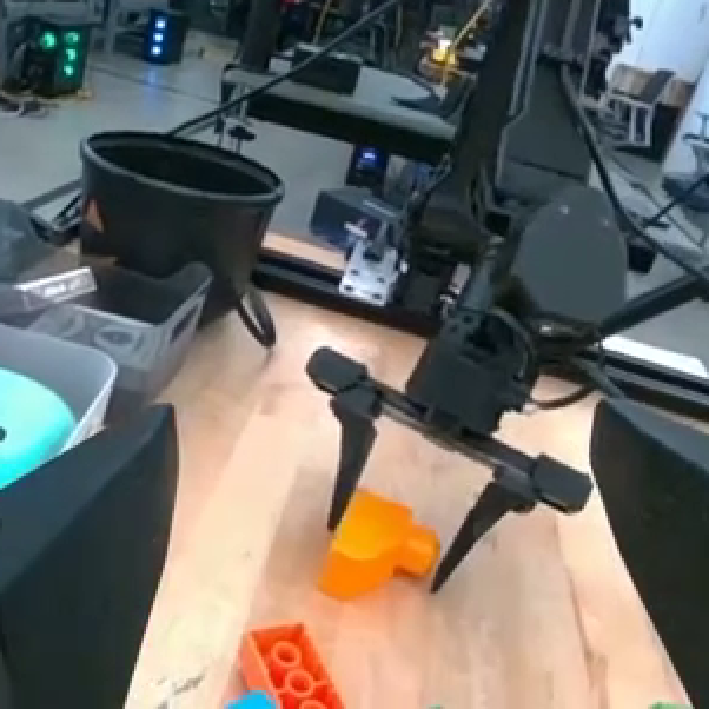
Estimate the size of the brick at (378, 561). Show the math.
Actual size ≈ 5.8 cm
Edges: (365, 594), (402, 503)
Size in the image = √((402 - 365)² + (594 - 503)²) = 98 px
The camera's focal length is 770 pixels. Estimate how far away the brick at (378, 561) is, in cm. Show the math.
Distance = focal length · actual size / size in the image = 770 · 5.8 / 98 = 45.6 cm
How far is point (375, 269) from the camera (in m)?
0.859
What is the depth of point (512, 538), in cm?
51.2
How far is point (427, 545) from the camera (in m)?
0.454
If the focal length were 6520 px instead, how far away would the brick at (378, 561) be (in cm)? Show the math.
Distance = focal length · actual size / size in the image = 6520 · 5.8 / 98 = 385.9 cm
